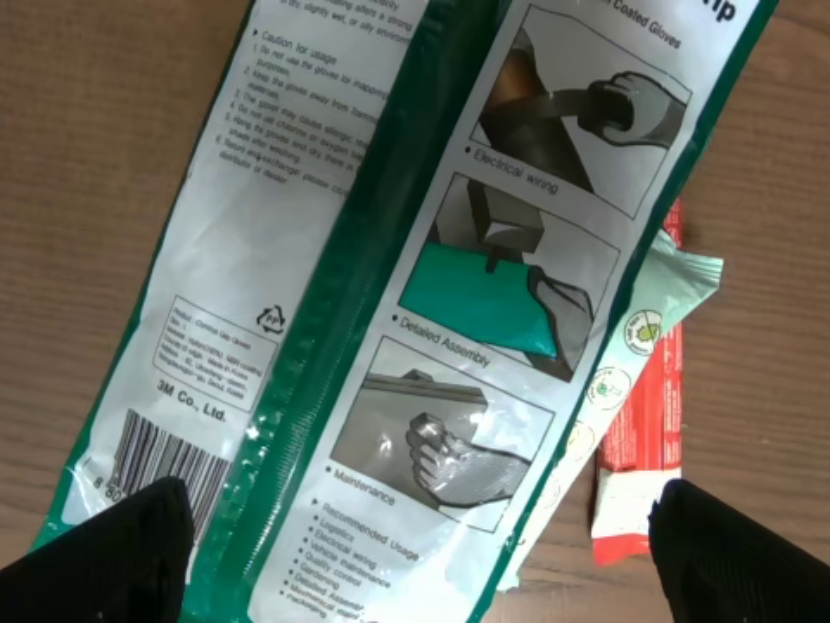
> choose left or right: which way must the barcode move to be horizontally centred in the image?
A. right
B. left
A
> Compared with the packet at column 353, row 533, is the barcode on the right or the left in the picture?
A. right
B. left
B
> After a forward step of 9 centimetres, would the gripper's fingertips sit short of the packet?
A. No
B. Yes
A
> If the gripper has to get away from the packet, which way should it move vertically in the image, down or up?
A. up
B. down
A
